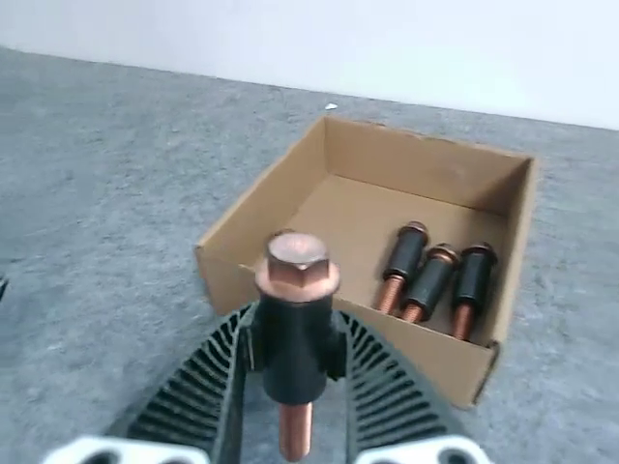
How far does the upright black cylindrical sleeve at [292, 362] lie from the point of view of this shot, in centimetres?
Its depth is about 11.4 centimetres.
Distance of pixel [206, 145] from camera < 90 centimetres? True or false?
True
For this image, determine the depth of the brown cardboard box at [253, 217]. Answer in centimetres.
It's 26.2 centimetres away.
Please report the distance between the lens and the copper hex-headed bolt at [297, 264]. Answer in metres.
0.100 metres.
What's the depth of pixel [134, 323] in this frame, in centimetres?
I'd say 24.7 centimetres.
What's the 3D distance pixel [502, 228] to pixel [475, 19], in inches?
Close to 7.8 inches.
